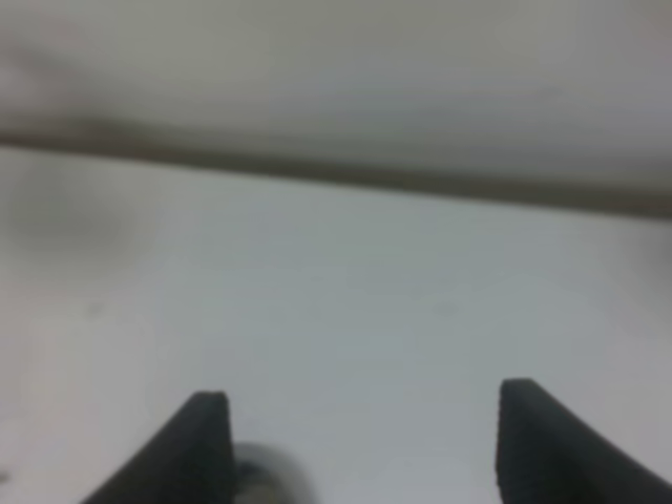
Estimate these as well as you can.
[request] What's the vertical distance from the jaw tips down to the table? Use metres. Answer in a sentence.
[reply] The drop is 0.180 meters.
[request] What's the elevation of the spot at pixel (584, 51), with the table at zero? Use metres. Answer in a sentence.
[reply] Its height is 0.060 meters.
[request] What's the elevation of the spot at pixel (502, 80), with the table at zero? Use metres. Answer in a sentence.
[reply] Its height is 0.041 meters.
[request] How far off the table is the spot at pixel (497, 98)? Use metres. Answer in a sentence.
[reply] Its height is 0.026 meters.
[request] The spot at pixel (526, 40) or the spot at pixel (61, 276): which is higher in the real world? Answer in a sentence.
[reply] It's the spot at pixel (526, 40).
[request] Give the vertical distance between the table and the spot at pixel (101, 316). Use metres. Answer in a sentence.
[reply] It's 0.000 meters up.
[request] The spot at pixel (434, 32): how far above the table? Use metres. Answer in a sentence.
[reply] It's 0.079 meters up.
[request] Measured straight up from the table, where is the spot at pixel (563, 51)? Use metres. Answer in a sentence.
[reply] Its height is 0.061 meters.
